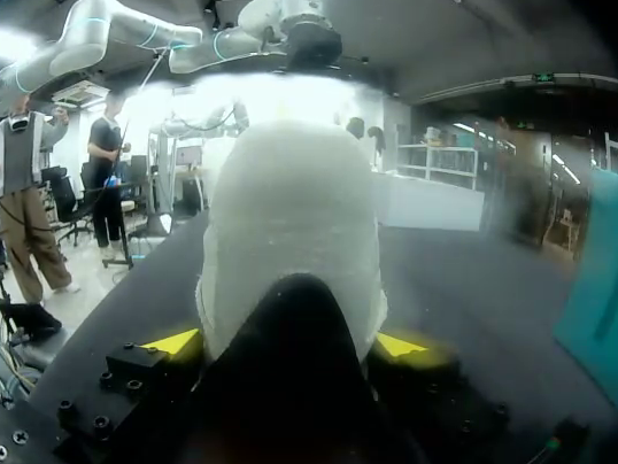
Which is further off, the point at (430,83) or the point at (199,346)?
point at (430,83)
Camera distance of the point at (474,186)? Answer in feet. No need to be exact.
9
Looking at this photo, what's the depth of the point at (419,133)? Answer in feet. No need to be exact.
15
Depth order question: does the point at (164,174) come after the point at (271,260) going away from the camera? (Y/N)
Y
